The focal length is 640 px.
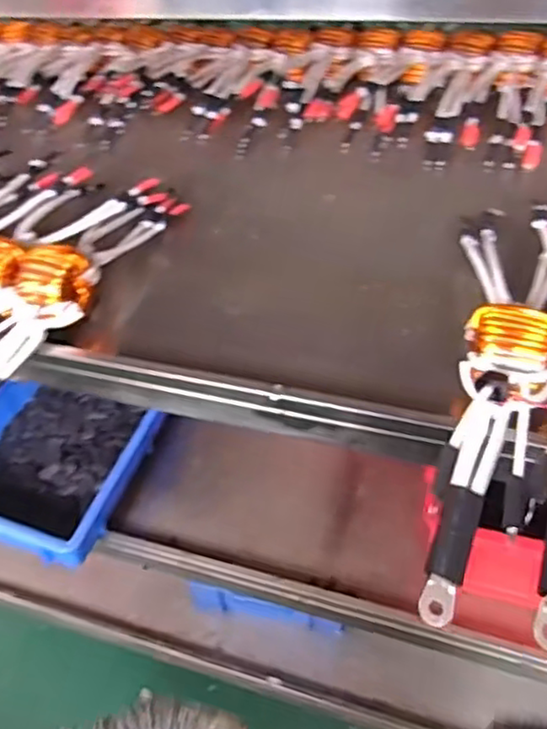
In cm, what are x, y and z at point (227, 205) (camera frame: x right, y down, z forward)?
(-6.5, -22.2, 86.5)

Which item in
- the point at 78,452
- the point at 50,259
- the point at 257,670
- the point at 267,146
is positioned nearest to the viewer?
the point at 50,259

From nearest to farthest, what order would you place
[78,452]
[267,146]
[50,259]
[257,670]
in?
[50,259] < [267,146] < [78,452] < [257,670]

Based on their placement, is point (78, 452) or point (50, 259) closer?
point (50, 259)

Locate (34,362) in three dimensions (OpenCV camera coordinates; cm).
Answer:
(-25.2, -0.2, 65.7)

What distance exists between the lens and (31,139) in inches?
39.94

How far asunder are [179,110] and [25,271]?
0.46 metres

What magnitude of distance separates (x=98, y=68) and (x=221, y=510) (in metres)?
0.77

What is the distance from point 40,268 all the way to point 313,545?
0.56m

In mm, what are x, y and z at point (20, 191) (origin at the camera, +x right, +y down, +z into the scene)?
(-336, -228, 801)

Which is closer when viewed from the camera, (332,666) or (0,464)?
(0,464)

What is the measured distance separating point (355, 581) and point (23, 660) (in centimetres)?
93.8

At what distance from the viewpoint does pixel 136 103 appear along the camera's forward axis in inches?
37.77

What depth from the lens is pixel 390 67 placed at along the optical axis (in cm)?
97.7

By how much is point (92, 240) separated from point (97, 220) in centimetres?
2.6

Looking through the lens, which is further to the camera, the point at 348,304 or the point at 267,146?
the point at 267,146

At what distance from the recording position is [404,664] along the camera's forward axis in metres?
1.20

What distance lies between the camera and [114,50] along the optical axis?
1.08 meters

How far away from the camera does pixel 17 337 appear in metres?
0.64

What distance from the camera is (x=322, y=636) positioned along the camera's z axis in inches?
48.90

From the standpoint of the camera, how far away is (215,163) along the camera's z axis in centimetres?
92.6

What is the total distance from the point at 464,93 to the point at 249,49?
36.9cm

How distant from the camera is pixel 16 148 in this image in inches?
39.70
